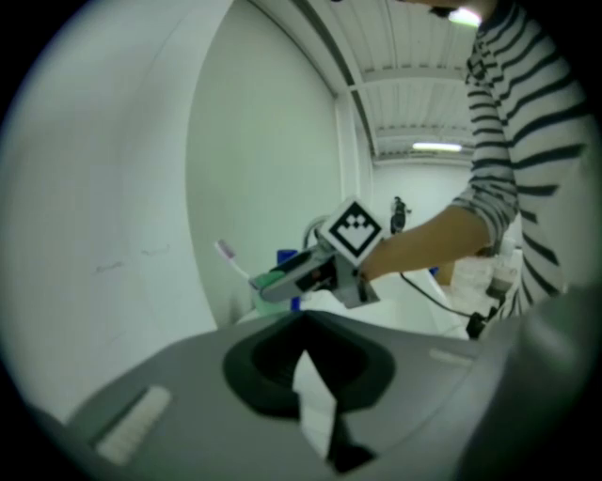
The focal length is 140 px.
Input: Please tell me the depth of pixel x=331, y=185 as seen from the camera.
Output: 123.2 cm
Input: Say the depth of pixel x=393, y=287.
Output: 55.5 cm
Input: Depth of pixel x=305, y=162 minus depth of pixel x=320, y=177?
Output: -19.5 cm
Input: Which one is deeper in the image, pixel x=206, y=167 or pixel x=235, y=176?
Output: pixel x=235, y=176
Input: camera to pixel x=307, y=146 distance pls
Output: 83.2 cm
